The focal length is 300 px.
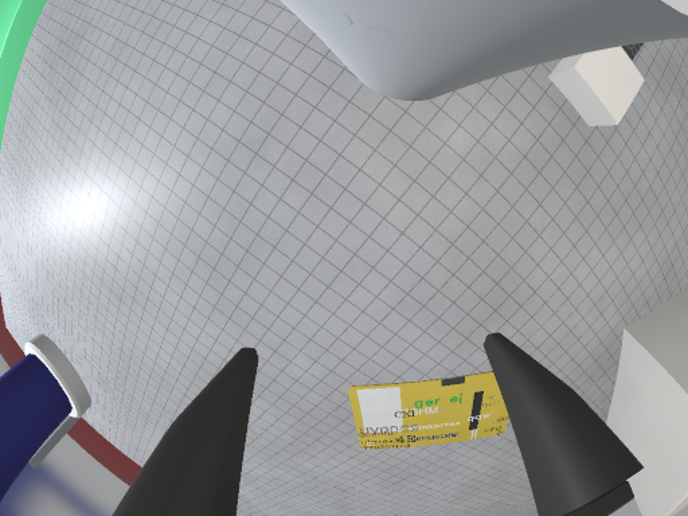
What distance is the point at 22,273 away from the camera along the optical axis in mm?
156

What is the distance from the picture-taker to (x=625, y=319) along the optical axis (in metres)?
0.11

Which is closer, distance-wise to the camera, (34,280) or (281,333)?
(281,333)

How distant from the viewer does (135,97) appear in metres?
0.10

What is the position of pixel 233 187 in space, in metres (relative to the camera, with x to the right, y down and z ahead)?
(-0.044, -0.028, 0.112)

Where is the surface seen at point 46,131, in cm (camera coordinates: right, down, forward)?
(-18.6, -7.9, 11.1)

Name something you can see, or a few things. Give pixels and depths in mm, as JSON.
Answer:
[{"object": "card", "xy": [427, 411], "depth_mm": 138}, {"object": "block", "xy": [598, 85], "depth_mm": 65}]

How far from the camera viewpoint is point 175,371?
153 millimetres

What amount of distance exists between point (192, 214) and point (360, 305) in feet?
0.27

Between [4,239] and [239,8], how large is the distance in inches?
11.27

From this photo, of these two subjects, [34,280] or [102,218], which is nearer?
[102,218]

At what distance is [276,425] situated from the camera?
156 mm

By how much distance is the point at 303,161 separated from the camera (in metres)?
0.11

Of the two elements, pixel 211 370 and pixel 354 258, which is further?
pixel 211 370

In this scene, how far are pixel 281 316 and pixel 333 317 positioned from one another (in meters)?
0.02

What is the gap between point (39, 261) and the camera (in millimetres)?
146

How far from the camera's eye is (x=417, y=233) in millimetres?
110

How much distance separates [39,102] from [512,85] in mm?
262
